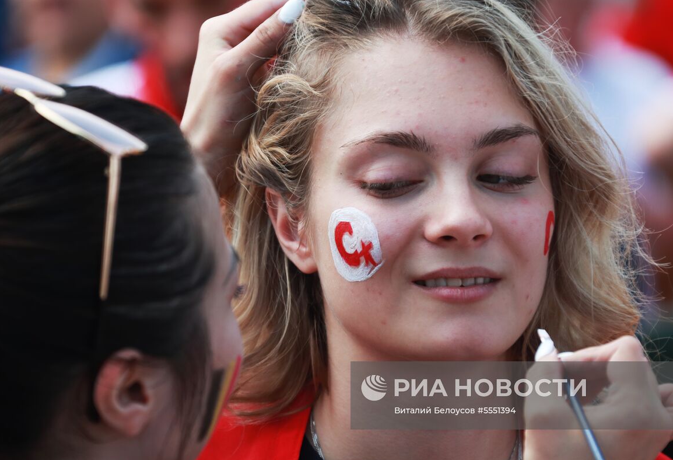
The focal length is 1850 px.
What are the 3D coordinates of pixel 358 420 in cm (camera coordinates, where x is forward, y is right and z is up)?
(396, 5, -41)

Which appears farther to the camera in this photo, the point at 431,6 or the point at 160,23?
the point at 160,23

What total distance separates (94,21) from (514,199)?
6162 millimetres

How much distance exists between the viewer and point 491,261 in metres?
3.59

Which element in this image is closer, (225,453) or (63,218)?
(63,218)

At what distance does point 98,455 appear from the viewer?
273 centimetres

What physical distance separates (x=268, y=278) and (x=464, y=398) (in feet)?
2.88

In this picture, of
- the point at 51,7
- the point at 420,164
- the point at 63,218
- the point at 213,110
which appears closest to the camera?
the point at 63,218

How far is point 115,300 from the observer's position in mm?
2607

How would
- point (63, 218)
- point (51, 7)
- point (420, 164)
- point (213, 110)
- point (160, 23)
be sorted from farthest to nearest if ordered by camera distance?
point (51, 7) > point (160, 23) > point (213, 110) > point (420, 164) > point (63, 218)

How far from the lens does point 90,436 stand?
2.71 m

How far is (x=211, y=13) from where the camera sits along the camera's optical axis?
7308 mm

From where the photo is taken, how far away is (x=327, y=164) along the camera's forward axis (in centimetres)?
387

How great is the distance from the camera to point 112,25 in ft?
31.6

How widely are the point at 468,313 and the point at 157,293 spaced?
1012 millimetres

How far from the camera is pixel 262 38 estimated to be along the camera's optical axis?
4.24 metres

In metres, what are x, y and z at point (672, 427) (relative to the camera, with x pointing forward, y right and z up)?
(3.43, 0.62, -0.37)

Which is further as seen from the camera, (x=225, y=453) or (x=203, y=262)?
(x=225, y=453)

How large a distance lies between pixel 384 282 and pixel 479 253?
0.70 feet

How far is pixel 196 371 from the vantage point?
2908 millimetres

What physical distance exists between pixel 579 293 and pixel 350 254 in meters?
0.83

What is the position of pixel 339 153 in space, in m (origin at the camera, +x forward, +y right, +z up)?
(3.80, 0.01, 0.16)

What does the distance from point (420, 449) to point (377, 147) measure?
26.0 inches
